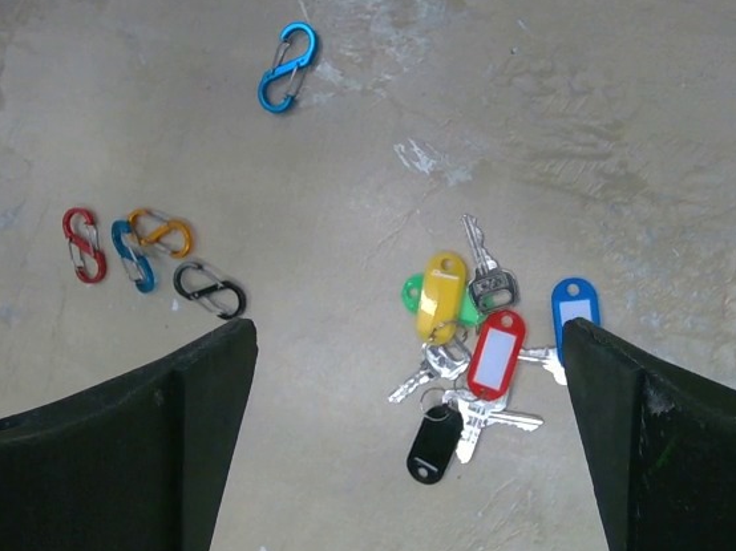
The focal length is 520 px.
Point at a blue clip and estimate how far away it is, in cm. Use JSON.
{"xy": [300, 63], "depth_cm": 29.0}
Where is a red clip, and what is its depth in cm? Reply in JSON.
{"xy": [88, 244], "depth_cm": 34.7}
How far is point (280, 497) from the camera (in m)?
0.320
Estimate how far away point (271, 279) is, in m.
0.311
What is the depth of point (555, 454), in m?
0.270
